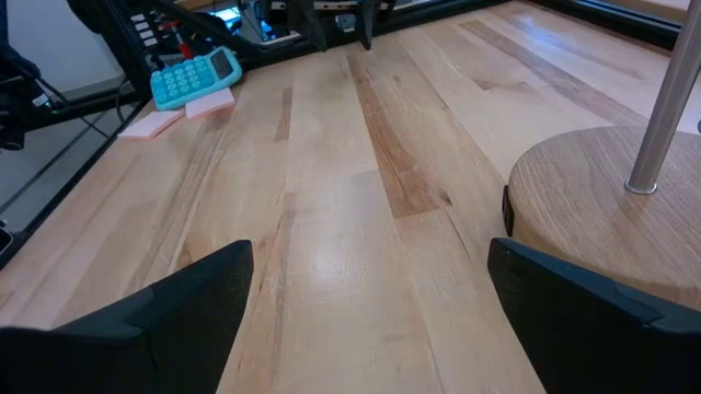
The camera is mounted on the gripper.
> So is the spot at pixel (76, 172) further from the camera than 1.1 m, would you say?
no
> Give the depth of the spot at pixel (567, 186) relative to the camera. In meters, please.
0.217 m
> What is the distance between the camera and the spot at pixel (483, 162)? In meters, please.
0.313 m
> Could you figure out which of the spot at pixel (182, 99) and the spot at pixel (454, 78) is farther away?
the spot at pixel (182, 99)
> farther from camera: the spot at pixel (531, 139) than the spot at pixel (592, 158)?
yes
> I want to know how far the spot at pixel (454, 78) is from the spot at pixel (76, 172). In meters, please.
0.537 m
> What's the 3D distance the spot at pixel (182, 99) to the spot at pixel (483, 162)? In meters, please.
0.528 m
